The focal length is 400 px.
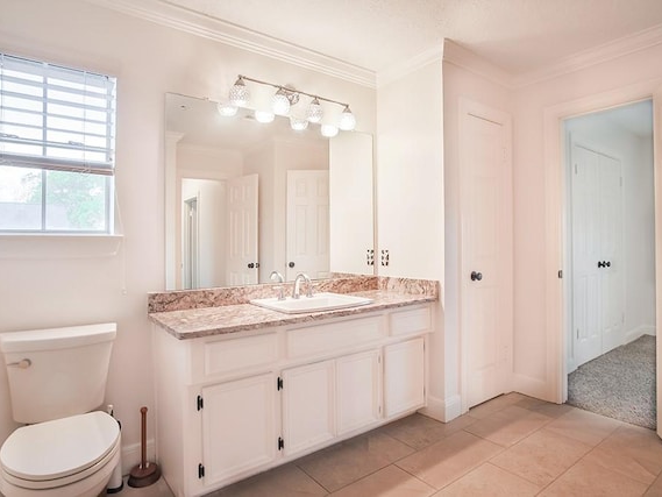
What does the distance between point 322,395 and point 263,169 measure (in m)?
1.37

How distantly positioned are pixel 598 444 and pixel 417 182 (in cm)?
188

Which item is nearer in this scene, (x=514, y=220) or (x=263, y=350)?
(x=263, y=350)

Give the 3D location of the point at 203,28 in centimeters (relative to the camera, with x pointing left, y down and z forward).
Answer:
(71, -121, 221)

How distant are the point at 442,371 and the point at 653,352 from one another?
113 inches

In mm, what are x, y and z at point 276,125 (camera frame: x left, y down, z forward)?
(347, -783, 2537)

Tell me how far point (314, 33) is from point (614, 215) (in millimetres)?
3522

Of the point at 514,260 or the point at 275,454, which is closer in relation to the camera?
the point at 275,454

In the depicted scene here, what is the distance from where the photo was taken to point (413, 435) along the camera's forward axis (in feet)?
7.82

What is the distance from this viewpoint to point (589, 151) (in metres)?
3.61

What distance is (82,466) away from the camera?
1357 mm

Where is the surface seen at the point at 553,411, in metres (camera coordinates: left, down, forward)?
(-1.51, 1.11, 2.71)

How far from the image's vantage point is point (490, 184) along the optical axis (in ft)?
9.45

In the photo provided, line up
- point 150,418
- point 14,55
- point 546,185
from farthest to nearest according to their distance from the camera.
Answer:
point 546,185, point 150,418, point 14,55

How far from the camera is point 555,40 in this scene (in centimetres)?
248

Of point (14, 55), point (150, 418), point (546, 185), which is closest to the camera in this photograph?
point (14, 55)

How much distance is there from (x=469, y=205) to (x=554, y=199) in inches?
26.1

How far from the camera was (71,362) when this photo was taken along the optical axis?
67.6 inches

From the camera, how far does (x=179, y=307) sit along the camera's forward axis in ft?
6.98

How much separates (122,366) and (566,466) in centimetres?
230

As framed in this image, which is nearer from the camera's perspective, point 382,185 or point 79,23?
point 79,23

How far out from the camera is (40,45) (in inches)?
71.2

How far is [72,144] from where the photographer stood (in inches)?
75.2
